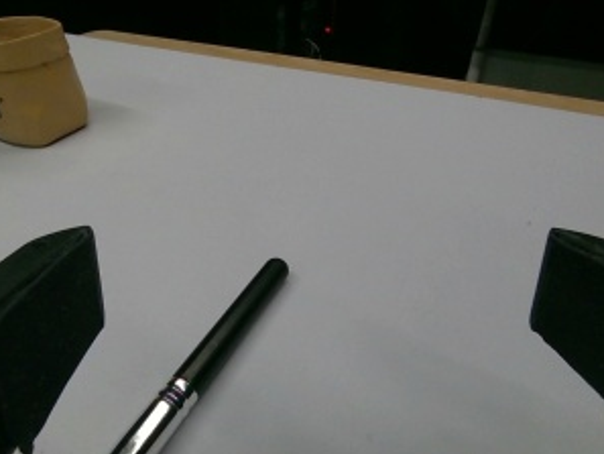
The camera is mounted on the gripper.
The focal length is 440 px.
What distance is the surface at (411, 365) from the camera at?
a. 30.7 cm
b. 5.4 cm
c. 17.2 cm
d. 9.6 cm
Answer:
c
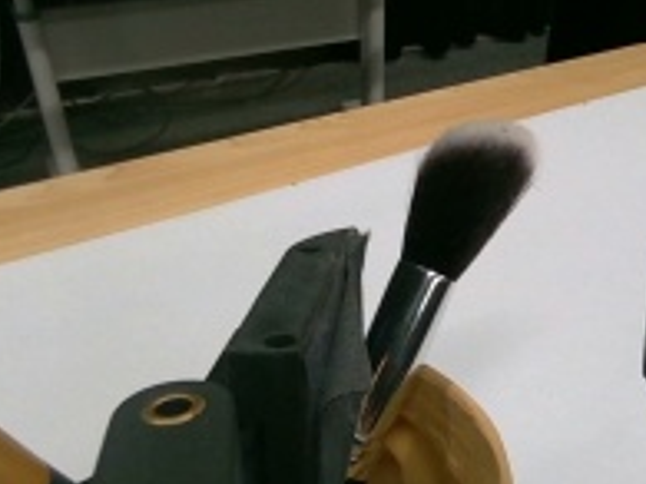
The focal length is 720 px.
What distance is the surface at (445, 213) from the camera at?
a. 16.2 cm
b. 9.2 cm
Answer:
a
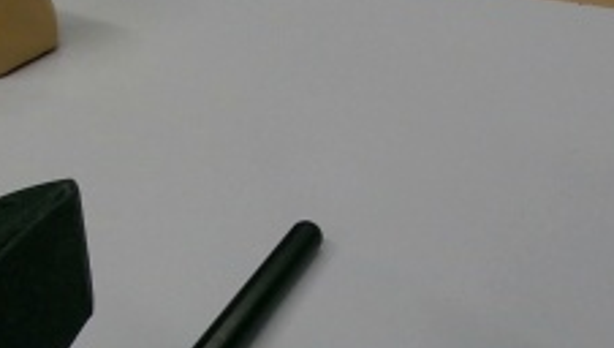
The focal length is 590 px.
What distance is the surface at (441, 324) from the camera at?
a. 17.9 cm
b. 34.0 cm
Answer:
a
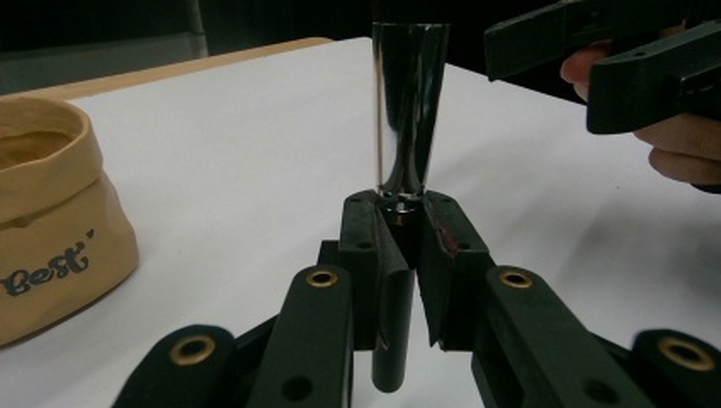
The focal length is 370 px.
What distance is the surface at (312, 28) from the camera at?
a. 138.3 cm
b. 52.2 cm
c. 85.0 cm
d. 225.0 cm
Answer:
a
